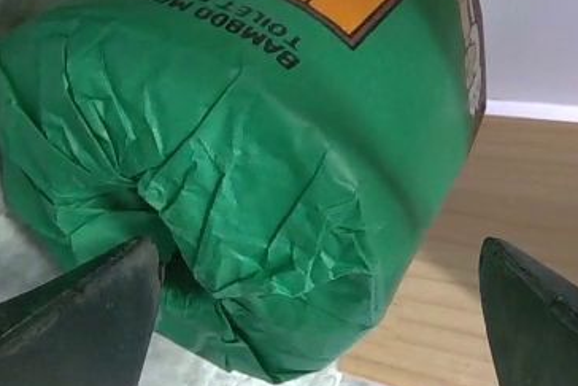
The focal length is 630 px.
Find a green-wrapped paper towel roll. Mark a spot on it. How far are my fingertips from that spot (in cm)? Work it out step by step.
Where the fingertips would meet: pixel (316, 252), depth ≈ 14.9 cm
Green-wrapped paper towel roll: pixel (258, 102), depth ≈ 12.0 cm
Forward = object depth - fingertip depth = 12.0 - 14.9 = -2.9 cm
Right of the fingertips ≈ -1.0 cm
Down from the fingertips ≈ -3.2 cm
Straight-line distance = √(forward² + right² + down²) = √((-2.9)² + (-1.0)² + (-3.2)²) = 4.4 cm
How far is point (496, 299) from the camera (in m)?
0.132
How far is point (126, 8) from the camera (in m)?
0.128
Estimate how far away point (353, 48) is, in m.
0.136
